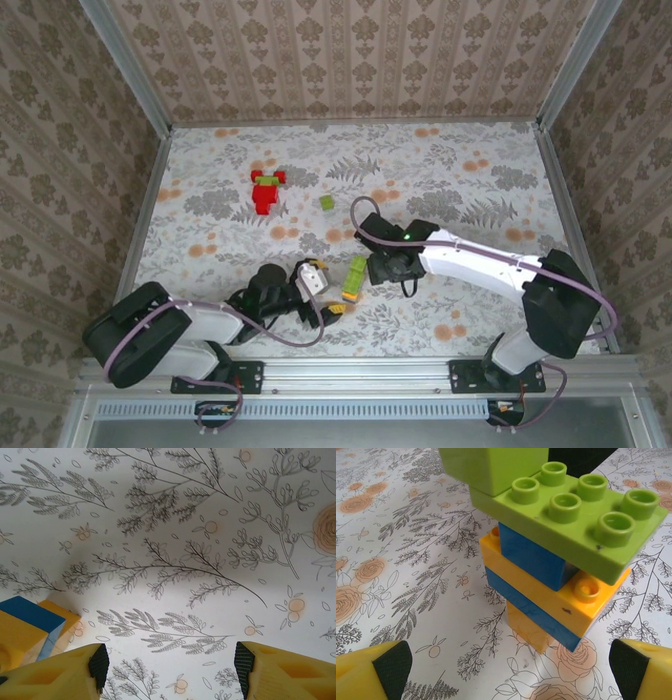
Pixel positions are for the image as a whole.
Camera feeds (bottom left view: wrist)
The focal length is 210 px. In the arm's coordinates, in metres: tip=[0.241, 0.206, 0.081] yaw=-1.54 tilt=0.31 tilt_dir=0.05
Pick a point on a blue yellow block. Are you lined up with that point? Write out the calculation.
Blue yellow block: pixel (26, 621)
Going straight down, the gripper lands at: (171, 607)
Gap right in the image ≈ -0.083 m
Gap up in the image ≈ 0.007 m (as if seen from straight overhead; perspective puts the point's pixel below the landing spot)
Image right, in the arm's axes = (cos(yaw), sin(yaw)) = (cos(-1.54), sin(-1.54)) = (0.031, -1.000)
Image up, in the arm's axes = (-sin(yaw), cos(yaw)) = (1.000, 0.031)
Move = gap right * image right + gap up * image up = -0.083 * (0.031, -1.000) + 0.007 * (1.000, 0.031) = (0.004, 0.083) m
New position = tip + move = (0.241, 0.206) + (0.004, 0.083) = (0.245, 0.289) m
Length of the move = sqrt(0.004^2 + 0.083^2) = 0.083 m
Lined up (within 0.02 m)? 0.083 >= 0.02, so no
